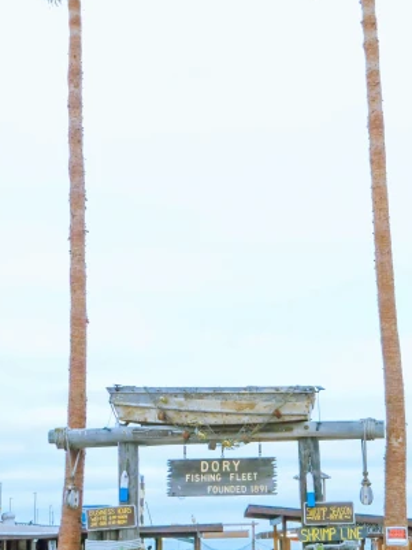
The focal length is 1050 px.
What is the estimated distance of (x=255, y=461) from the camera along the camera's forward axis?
18447mm

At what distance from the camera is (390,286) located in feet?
61.1

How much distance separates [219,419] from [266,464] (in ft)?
3.70

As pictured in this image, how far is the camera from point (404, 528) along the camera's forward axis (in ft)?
57.2

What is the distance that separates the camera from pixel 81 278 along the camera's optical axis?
794 inches

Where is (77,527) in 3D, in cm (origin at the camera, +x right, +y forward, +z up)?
(-232, 1904, -455)

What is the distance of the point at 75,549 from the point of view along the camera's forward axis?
62.0 ft

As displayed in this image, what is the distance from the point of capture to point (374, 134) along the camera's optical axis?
763 inches

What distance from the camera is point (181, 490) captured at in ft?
60.0

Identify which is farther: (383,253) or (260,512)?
(260,512)

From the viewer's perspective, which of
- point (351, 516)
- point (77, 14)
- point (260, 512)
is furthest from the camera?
point (260, 512)

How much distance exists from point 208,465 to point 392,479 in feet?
10.4

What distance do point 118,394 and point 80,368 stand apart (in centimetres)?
156

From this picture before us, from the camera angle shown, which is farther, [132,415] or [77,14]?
[77,14]

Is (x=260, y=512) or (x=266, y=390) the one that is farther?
(x=260, y=512)

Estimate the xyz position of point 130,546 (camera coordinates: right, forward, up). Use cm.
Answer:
(-128, 1803, -463)

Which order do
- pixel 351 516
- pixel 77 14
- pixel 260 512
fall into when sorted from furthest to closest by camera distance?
pixel 260 512 > pixel 77 14 > pixel 351 516

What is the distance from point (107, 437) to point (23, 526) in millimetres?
19734

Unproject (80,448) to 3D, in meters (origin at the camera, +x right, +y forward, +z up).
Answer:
(-2.25, 18.87, -3.09)

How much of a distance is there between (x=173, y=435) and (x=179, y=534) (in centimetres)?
1511

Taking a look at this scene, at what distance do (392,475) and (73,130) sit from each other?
9133mm

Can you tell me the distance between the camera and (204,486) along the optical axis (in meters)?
18.4

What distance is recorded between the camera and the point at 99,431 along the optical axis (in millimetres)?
18640
